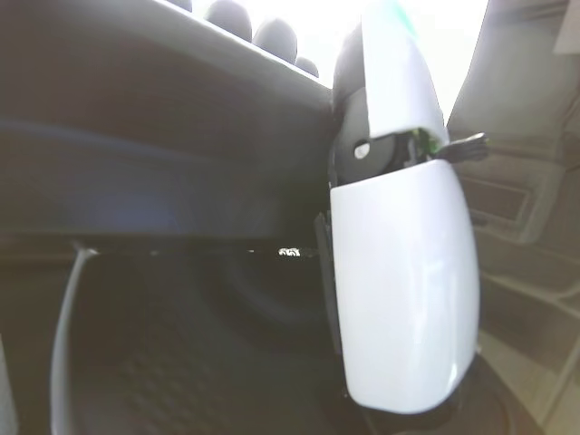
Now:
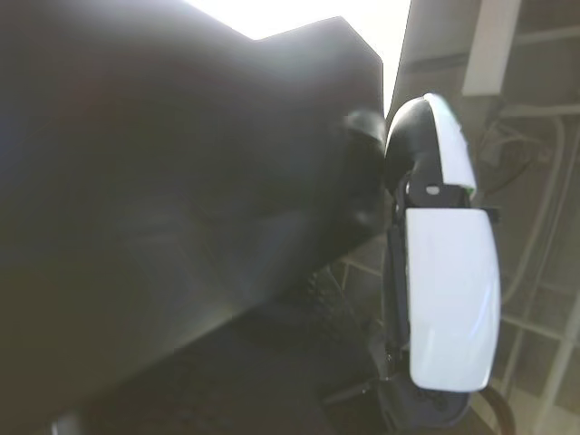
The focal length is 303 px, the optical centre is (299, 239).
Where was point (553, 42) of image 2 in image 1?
out of view
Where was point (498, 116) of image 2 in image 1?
out of view
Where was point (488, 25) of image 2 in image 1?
out of view
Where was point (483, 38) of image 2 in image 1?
out of view
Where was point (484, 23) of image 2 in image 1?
out of view
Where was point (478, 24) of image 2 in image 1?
out of view
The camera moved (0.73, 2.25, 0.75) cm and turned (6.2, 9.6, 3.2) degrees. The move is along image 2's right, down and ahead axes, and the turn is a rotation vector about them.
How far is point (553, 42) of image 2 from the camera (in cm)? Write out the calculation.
Match in image 1: out of view, so can't triangulate
Depth by eye ≈ 159.2 cm
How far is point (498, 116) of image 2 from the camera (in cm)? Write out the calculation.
Match in image 1: out of view, so can't triangulate
Depth by eye ≈ 182.0 cm
